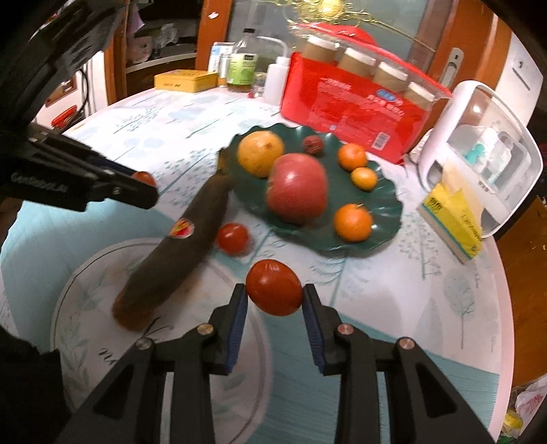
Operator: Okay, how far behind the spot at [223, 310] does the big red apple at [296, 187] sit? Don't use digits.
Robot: eight centimetres
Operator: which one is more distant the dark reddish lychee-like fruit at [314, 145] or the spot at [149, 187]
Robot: the dark reddish lychee-like fruit at [314, 145]
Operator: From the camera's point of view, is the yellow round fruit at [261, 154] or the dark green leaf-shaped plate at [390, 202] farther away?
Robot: the dark green leaf-shaped plate
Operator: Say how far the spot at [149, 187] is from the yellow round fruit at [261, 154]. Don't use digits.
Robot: twelve centimetres
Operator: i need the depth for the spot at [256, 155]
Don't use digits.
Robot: twenty-one centimetres
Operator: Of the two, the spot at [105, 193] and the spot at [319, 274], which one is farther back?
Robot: the spot at [319, 274]
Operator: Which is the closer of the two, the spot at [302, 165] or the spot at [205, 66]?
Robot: the spot at [302, 165]
